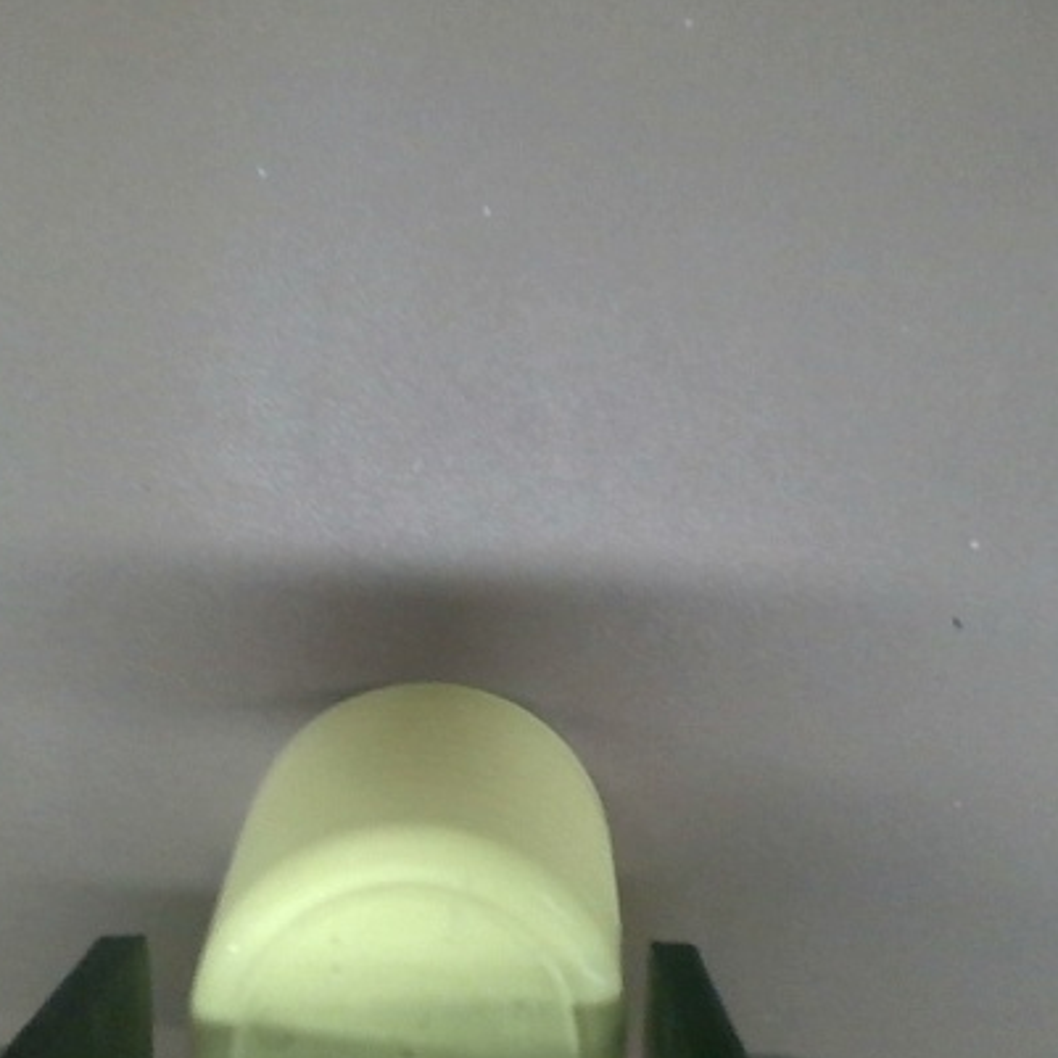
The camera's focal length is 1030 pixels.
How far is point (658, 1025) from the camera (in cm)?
14.0
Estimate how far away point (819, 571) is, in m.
0.21
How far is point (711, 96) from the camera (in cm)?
20.6
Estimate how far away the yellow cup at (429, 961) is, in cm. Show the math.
Actual span: about 5.3 cm
Endpoints: (201, 961), (618, 961)
Apparent span = 618 - 201 = 417 px
Distance from the camera = focal length * actual span / apparent span = 1030 * 5.3 / 417 = 13.1 cm
